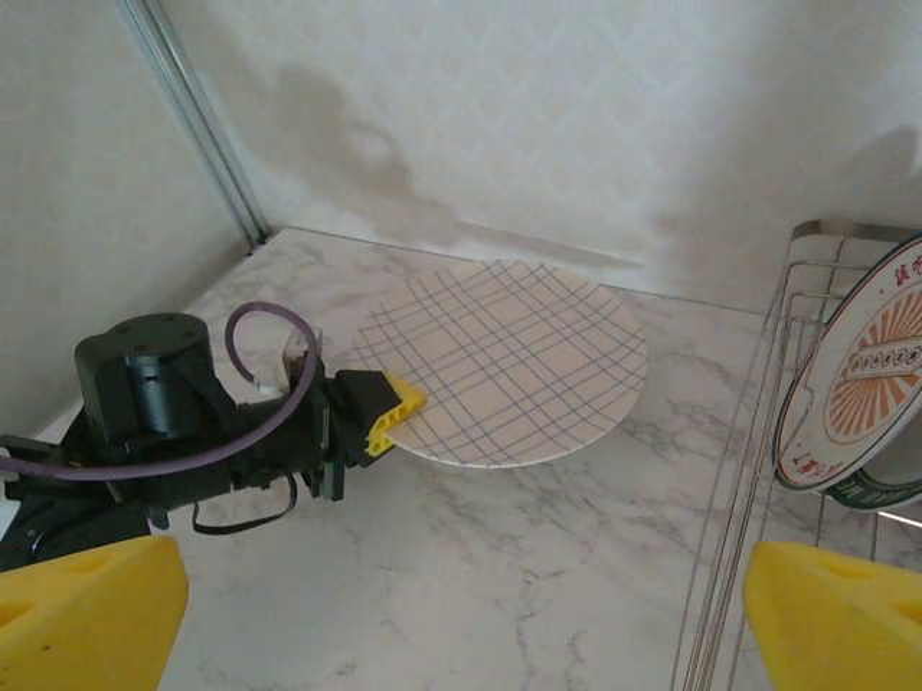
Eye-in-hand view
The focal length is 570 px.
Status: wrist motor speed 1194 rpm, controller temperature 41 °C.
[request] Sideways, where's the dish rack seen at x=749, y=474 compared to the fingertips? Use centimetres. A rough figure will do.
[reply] Right 21 cm
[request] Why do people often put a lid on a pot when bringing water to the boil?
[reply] A lid traps heat, so the water boils sooner.
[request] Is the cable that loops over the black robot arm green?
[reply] No, the cable is purple.
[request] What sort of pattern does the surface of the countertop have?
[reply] Grey marble-like veining
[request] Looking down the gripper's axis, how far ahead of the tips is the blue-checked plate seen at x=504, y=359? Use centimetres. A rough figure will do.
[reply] About 40 cm
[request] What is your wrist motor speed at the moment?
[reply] My wrist motor speed is 1194 rpm.
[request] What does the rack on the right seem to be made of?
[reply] It seems to be made of metal wire.
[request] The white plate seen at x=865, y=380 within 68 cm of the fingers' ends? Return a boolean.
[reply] True
